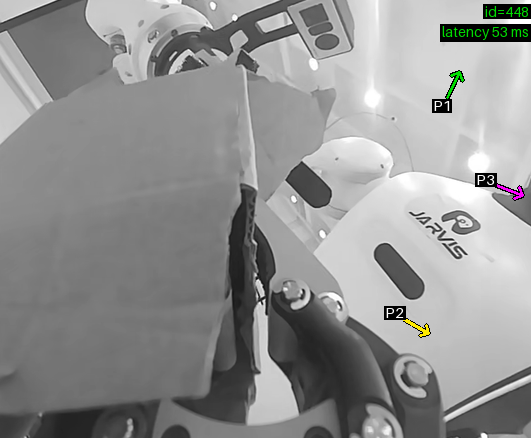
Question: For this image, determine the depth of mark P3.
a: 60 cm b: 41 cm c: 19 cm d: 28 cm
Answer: b

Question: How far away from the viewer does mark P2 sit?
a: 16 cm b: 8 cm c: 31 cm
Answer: c

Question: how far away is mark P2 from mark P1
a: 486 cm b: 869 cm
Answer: a

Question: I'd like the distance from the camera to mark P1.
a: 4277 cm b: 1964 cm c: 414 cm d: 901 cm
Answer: c

